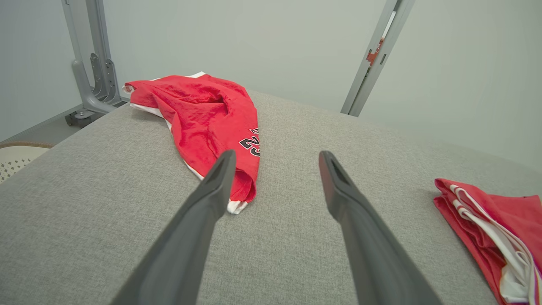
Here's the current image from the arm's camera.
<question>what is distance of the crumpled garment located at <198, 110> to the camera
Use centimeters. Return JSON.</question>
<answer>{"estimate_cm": 31.1}</answer>
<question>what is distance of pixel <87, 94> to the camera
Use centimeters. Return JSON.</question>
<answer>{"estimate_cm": 77.9}</answer>
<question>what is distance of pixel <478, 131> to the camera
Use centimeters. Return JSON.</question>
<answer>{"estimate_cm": 79.0}</answer>
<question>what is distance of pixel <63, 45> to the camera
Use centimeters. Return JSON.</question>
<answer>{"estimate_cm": 67.1}</answer>
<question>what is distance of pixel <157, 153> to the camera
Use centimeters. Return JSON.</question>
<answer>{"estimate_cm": 26.4}</answer>
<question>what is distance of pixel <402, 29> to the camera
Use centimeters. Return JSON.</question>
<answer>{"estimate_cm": 65.5}</answer>
